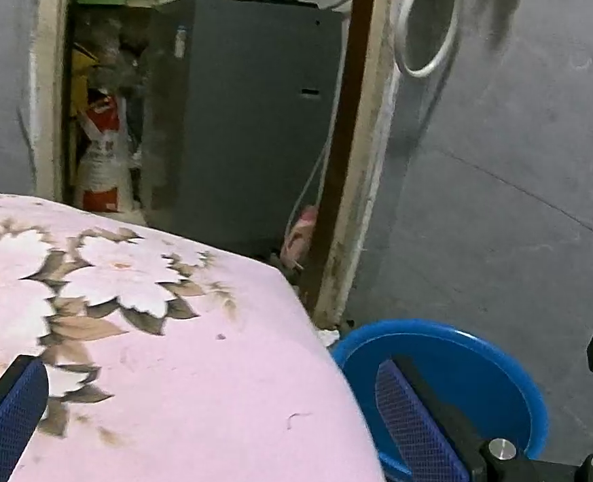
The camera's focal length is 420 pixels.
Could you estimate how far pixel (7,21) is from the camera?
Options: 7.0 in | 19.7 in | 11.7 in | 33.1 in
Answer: 19.7 in
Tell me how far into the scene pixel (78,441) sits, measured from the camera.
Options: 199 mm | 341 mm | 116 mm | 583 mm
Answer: 199 mm
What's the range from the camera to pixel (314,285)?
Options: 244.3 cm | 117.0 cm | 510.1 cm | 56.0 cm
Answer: 117.0 cm
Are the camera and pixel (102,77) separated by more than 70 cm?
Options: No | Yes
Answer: Yes
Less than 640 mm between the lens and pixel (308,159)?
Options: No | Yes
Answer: No
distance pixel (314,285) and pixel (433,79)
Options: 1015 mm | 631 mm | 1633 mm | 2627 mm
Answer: 631 mm
